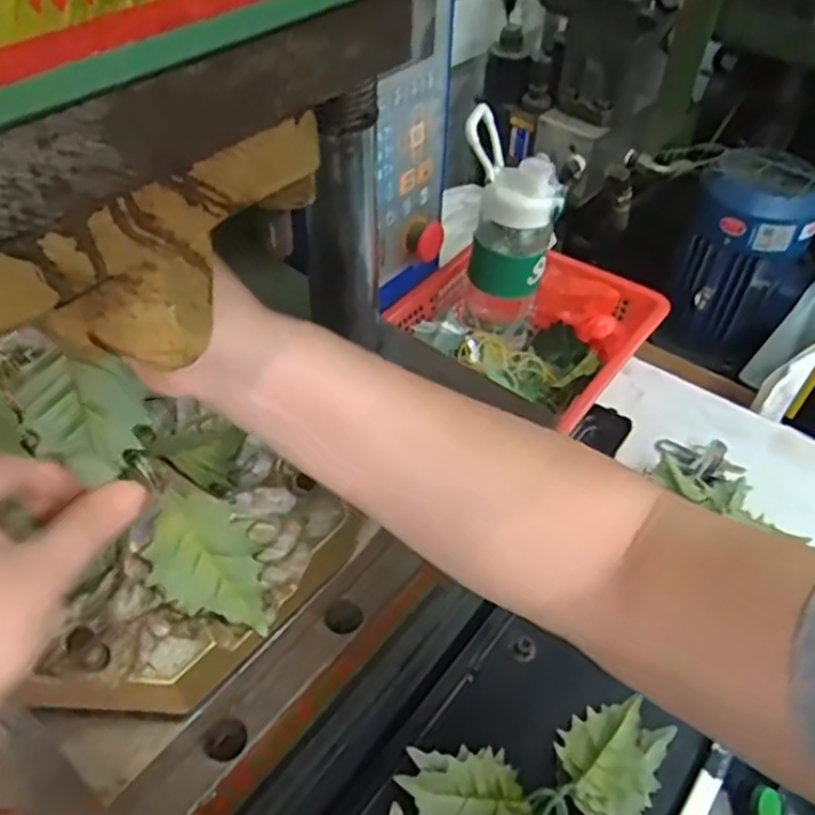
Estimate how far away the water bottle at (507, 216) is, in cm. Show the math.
Opposite edges: (488, 105), (483, 325)
Physical size ≈ 22.0 cm
Apparent size = √((488 - 483)² + (325 - 105)²) = 220 px
Focal length ≈ 720 px
Distance from the camera = focal length · physical size / apparent size = 720 · 22.0 / 220 = 72.0 cm
